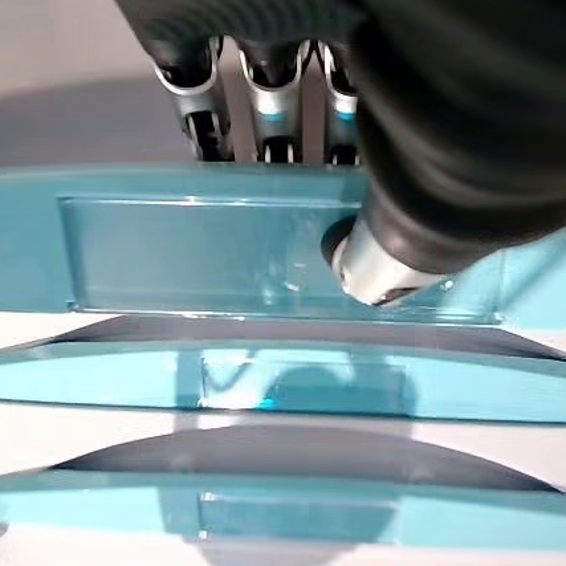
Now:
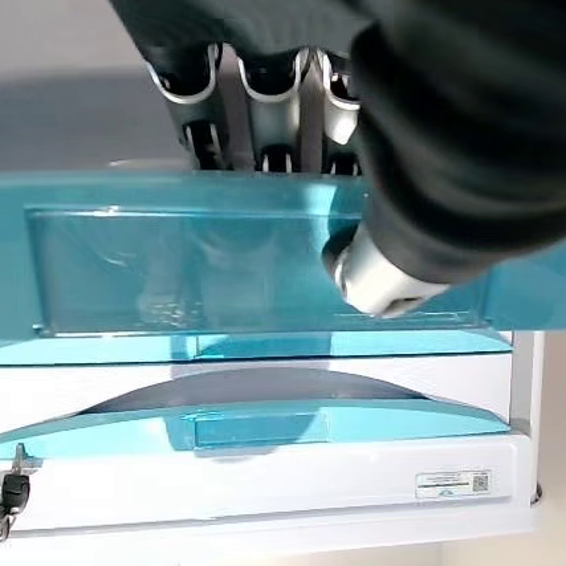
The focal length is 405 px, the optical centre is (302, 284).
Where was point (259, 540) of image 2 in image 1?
out of view
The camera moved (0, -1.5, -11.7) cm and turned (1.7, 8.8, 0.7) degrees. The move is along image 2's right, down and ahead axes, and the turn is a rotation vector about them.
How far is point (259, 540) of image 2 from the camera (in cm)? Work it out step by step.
Same point in image 1: out of view, so can't triangulate
Depth ≈ 31.9 cm
